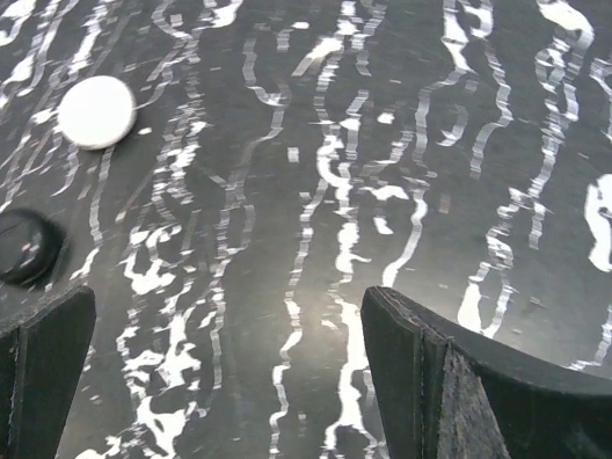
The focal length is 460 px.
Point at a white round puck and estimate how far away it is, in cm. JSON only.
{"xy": [97, 108], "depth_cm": 29.4}
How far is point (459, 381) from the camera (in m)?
0.083
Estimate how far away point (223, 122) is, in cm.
29.6
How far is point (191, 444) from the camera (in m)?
0.245
